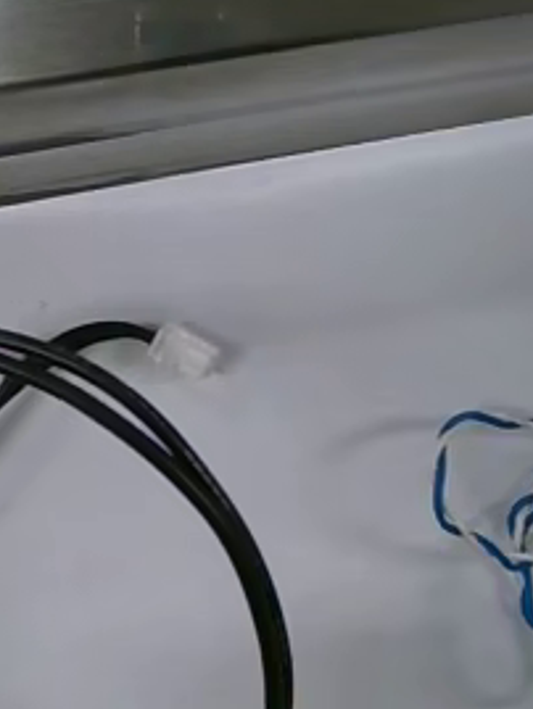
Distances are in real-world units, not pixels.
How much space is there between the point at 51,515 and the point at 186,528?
0.019 metres

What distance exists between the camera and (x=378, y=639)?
0.154 m

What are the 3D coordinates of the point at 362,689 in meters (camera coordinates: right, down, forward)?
(0.014, 0.050, 0.155)

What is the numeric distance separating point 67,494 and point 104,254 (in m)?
0.035

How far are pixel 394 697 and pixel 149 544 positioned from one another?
0.044m

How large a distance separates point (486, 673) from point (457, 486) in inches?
1.17

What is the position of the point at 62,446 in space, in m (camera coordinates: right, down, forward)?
(-0.029, 0.013, 0.145)

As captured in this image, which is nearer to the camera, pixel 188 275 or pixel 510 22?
pixel 510 22

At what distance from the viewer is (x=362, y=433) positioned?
0.149 m

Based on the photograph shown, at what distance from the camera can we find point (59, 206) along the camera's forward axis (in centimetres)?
13.9

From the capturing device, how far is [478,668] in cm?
15.6

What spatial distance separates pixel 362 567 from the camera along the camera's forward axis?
0.152m

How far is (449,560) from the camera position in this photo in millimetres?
153

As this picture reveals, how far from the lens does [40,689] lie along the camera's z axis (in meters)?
0.151

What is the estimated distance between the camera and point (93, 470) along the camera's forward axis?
0.146 meters

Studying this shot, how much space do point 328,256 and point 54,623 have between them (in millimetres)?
66

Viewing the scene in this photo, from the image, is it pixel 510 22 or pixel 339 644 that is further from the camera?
pixel 339 644

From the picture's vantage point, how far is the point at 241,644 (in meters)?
0.152

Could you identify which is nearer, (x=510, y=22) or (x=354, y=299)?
(x=510, y=22)

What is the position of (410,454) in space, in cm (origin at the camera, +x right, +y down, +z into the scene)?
(2.0, 1.4, 15.0)
